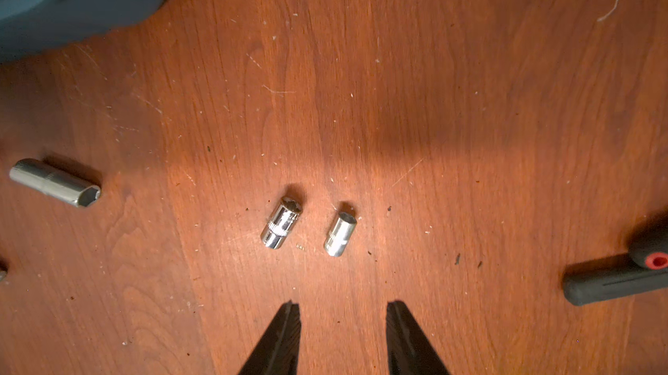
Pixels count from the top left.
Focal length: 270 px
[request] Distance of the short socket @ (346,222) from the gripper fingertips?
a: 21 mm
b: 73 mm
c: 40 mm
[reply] b
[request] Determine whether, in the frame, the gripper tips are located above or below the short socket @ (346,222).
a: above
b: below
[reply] b
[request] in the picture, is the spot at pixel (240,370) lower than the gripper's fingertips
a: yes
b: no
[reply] a
